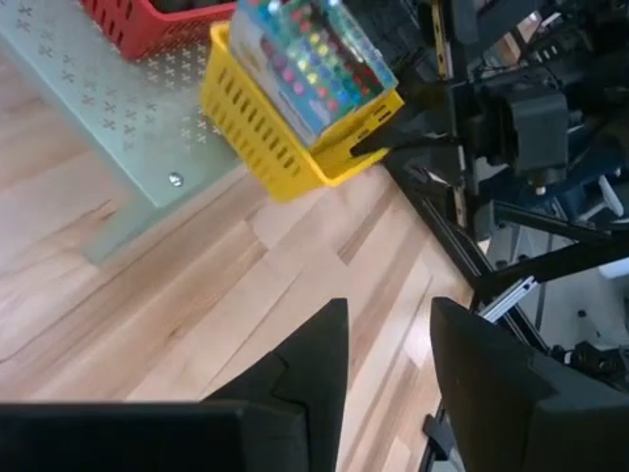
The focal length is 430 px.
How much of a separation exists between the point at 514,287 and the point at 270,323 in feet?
1.45

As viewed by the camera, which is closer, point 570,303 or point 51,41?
point 51,41

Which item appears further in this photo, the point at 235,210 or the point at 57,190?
the point at 235,210

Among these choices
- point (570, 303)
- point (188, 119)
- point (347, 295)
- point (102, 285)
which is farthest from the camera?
point (570, 303)

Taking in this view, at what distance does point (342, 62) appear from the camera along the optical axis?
0.22 m

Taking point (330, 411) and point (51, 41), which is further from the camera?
point (51, 41)

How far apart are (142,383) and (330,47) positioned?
289 mm

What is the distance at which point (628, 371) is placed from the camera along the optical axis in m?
0.66

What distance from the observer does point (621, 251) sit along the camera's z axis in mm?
566

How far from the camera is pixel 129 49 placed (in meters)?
0.27

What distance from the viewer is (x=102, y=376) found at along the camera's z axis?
0.33 metres

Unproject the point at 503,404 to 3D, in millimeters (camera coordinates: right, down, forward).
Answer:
(30, 27, 64)

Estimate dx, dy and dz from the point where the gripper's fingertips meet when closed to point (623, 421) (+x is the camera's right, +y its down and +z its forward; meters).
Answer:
(0.010, -0.002, -0.069)

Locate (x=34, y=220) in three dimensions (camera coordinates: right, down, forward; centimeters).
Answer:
(-21.3, -1.1, 34.4)

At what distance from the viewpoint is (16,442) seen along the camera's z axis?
38 millimetres

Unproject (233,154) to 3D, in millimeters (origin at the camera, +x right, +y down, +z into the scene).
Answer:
(-57, -59, 312)

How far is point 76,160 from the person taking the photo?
1.250ft

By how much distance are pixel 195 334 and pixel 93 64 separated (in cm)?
22.9

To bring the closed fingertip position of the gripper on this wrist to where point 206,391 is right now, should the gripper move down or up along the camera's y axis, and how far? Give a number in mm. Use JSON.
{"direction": "down", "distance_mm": 115}

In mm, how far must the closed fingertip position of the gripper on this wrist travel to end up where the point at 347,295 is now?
429

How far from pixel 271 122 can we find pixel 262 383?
0.651 ft

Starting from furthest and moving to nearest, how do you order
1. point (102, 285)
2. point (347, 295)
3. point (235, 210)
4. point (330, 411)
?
point (347, 295), point (235, 210), point (102, 285), point (330, 411)

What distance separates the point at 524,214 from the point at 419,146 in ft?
1.34

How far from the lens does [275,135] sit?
248 millimetres

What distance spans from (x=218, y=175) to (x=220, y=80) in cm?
7.0

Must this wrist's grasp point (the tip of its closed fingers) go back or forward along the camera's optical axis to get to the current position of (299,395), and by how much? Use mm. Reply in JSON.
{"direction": "back", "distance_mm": 48}

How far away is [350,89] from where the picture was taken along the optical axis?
22.5cm
